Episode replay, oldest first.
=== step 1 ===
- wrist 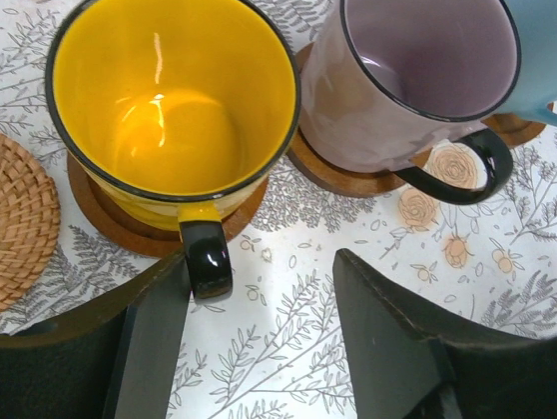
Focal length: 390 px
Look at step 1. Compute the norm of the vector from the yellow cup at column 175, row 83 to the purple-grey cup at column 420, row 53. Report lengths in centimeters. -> about 14.2 cm
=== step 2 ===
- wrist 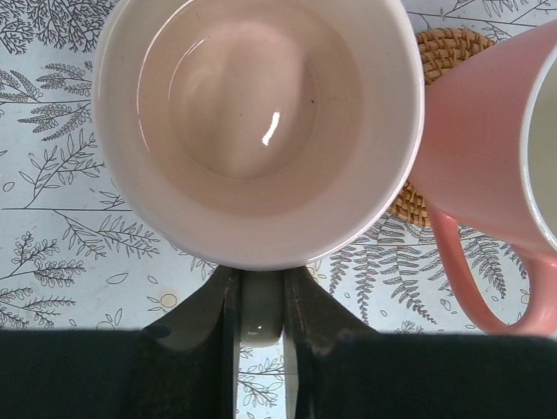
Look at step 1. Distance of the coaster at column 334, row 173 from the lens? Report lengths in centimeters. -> about 23.5 cm
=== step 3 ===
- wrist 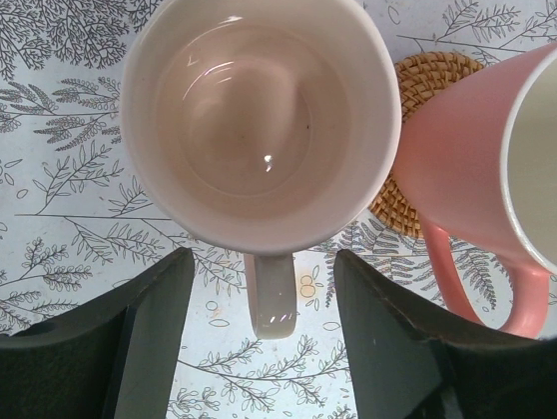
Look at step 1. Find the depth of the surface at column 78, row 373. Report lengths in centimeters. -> about 6.3 cm
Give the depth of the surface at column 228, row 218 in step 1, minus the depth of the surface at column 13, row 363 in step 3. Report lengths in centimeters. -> 16.6 cm
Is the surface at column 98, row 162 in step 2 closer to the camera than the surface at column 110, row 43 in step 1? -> no
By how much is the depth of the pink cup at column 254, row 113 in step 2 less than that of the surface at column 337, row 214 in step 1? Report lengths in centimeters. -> 10.8 cm
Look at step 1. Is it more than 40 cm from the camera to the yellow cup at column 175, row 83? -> no
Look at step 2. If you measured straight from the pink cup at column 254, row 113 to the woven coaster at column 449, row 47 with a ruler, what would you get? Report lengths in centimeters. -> about 13.3 cm
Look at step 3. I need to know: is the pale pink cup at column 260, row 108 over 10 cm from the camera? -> yes
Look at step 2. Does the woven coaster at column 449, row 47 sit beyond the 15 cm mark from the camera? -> yes
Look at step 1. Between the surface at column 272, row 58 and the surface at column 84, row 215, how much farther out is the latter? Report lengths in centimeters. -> about 4.6 cm
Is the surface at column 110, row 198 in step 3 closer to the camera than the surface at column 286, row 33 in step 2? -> no
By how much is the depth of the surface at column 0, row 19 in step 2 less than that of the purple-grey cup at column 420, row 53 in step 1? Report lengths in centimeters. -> 5.0 cm
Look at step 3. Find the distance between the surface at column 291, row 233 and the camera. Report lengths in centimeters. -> about 12.9 cm
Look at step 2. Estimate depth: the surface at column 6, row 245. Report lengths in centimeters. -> about 19.2 cm
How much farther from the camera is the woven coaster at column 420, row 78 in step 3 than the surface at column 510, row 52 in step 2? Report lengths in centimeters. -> 9.5 cm
